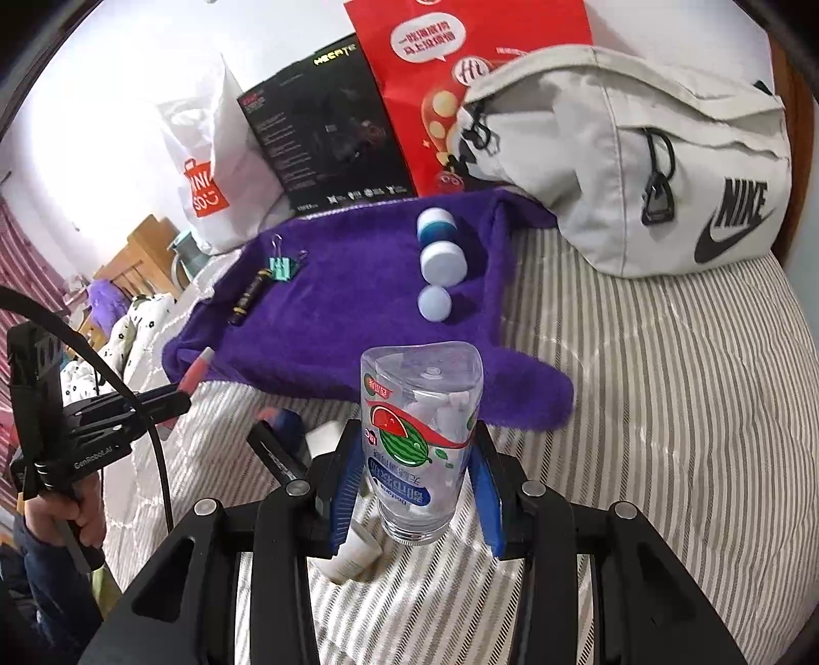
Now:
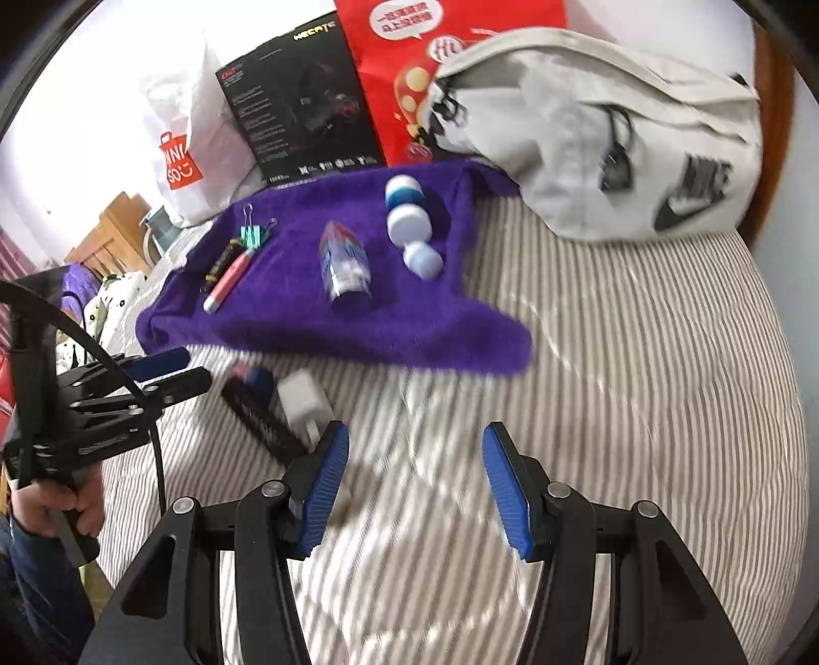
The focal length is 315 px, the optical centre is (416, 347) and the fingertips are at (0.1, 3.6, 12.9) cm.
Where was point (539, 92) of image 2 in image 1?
[575, 117]
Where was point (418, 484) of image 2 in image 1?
[452, 540]
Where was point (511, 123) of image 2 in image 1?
[546, 150]
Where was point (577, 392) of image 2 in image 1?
[618, 443]
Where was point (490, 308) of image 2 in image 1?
[529, 354]
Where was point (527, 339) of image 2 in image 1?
[569, 387]
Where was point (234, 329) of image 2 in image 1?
[259, 368]
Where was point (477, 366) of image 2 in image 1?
[516, 419]
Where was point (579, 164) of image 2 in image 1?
[619, 194]
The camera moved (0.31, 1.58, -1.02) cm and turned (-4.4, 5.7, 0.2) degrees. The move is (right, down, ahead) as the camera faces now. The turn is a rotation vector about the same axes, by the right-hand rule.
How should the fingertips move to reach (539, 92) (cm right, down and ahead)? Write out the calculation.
Same point in image 1: (575, 117)
Lens distortion: too large to triangulate
Depth by eye ≈ 15.0 cm
Right of the camera ≈ 8.4 cm
Down from the camera ≈ -17.4 cm
From the fingertips = (right, down, depth) - fingertips = (8.4, -17.4, 15.0) - (0.1, 3.6, 12.9) = (8.3, -21.0, 2.1) cm
Would closing now pinch that exact spot? no
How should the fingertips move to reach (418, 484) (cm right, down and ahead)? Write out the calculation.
Same point in image 1: (452, 540)
Lens distortion: too large to triangulate
Depth by eye ≈ 16.4 cm
Right of the camera ≈ 0.2 cm
Down from the camera ≈ 7.7 cm
From the fingertips = (right, down, depth) - fingertips = (0.2, 7.7, 16.4) - (0.1, 3.6, 12.9) = (0.1, 4.1, 3.5) cm
Would closing now pinch that exact spot? no
